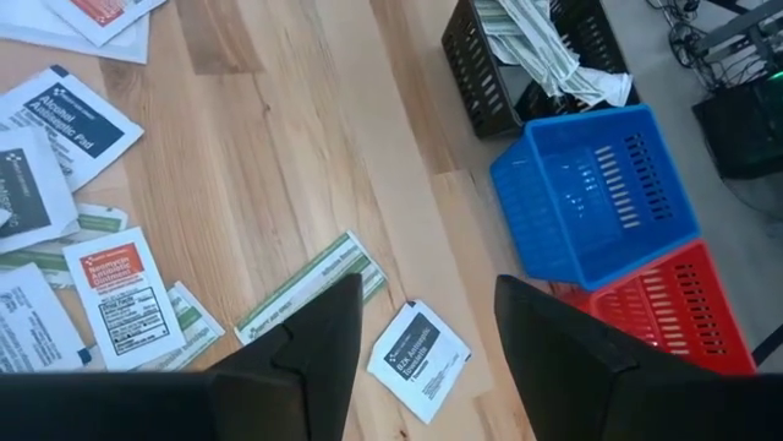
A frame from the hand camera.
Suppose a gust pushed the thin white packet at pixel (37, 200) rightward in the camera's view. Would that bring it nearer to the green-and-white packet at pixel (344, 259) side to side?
Yes.

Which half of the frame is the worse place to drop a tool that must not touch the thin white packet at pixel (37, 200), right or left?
Left.

